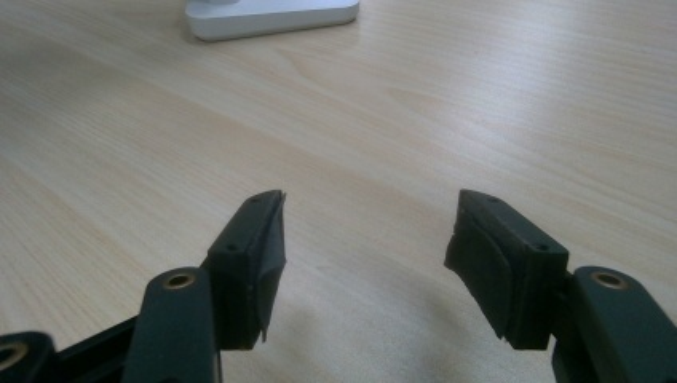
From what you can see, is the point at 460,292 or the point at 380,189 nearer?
the point at 460,292

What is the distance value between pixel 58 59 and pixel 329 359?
10.55 inches

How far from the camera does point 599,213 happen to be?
13.9 cm

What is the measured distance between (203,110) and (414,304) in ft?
0.491

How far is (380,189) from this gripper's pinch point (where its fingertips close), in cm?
4.1

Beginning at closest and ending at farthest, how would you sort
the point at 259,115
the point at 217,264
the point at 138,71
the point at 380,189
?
the point at 217,264
the point at 380,189
the point at 259,115
the point at 138,71

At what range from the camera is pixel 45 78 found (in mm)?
220

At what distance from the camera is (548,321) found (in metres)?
0.069

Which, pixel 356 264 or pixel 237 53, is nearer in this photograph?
pixel 356 264

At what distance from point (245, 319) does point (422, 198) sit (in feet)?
0.322

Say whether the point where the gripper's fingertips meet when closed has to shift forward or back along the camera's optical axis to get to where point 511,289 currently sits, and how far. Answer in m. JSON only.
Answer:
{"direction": "back", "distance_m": 0.043}

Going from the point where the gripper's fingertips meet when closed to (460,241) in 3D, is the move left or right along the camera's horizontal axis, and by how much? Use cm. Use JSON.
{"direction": "right", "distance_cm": 2.3}

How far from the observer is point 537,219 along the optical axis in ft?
0.452

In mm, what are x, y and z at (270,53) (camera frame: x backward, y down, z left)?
(-229, -91, 44)

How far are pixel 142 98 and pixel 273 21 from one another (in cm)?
10.0

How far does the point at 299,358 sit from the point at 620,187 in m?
0.148

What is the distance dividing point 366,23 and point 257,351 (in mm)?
230

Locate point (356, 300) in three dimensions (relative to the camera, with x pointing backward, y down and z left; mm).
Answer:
(-120, 38, -7)

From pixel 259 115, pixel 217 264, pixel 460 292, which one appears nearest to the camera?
pixel 217 264

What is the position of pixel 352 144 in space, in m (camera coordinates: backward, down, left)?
(-0.170, -0.023, -0.007)

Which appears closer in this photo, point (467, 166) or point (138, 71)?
point (467, 166)

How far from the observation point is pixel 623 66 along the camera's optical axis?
0.205 m

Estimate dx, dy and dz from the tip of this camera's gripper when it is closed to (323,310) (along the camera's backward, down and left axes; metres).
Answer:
(-0.006, 0.034, 0.014)

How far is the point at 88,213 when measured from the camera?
149 mm

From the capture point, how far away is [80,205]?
0.152m

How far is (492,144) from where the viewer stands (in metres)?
0.166

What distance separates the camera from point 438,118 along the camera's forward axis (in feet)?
0.590
